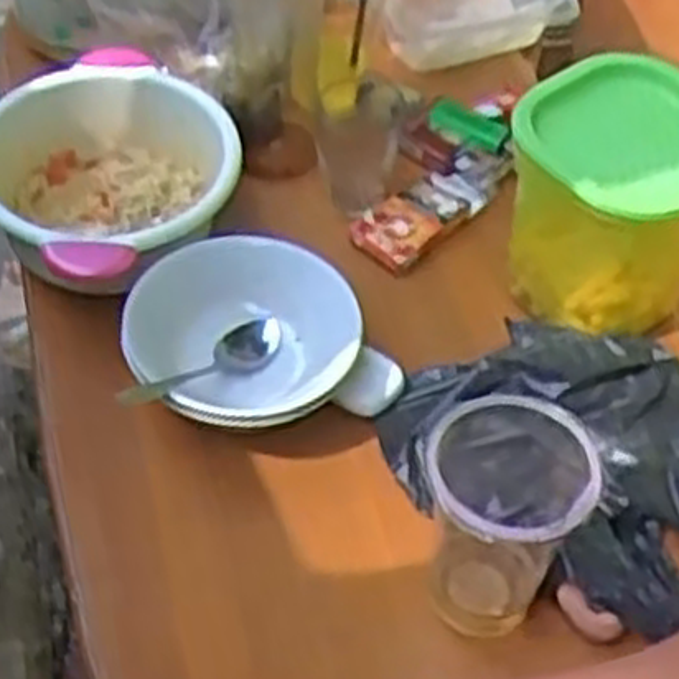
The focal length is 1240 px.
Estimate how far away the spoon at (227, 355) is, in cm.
82.5
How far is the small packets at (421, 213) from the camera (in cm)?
97.5
